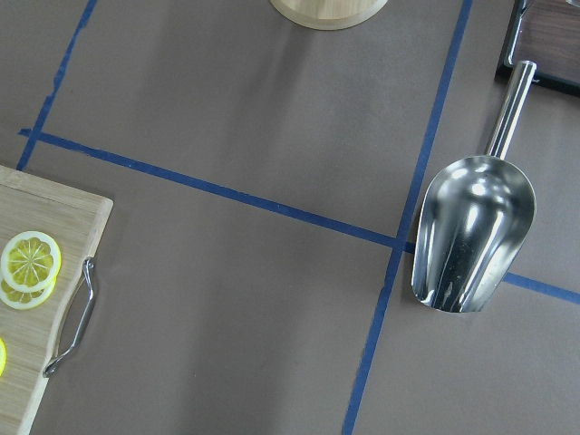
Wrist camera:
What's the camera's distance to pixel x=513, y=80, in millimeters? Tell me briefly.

Pixel x=513, y=80 lies at roughly 386 millimeters from the camera.

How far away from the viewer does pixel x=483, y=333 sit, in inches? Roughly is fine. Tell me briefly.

Pixel x=483, y=333 appears at a camera distance of 16 inches.

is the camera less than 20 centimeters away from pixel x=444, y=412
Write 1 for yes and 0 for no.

0

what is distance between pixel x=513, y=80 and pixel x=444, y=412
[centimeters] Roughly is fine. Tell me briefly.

The vector from pixel x=513, y=80 to pixel x=444, y=412 has a length of 31 centimeters.

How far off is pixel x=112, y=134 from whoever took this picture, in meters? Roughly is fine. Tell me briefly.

Looking through the camera, pixel x=112, y=134 is about 0.44 meters away.

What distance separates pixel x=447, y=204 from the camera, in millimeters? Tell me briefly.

In camera coordinates, pixel x=447, y=204 has a depth of 380 millimeters.

